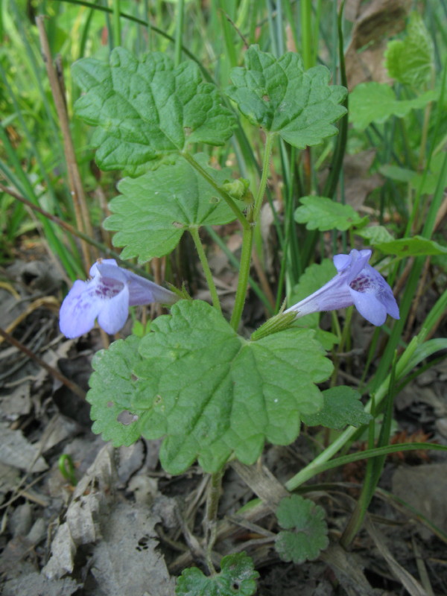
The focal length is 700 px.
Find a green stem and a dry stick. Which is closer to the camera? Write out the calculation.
Green stem: pixel (371, 468), depth ≈ 16.2 cm
Dry stick: pixel (67, 146), depth ≈ 21.9 cm
Depths: 16.2 < 21.9
Answer: green stem
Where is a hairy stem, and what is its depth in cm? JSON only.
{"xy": [250, 237], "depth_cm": 14.5}
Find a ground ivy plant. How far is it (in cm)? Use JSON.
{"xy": [198, 336], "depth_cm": 13.5}
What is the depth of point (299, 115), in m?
0.15
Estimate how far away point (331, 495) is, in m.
0.19
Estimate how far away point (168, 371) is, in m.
0.13
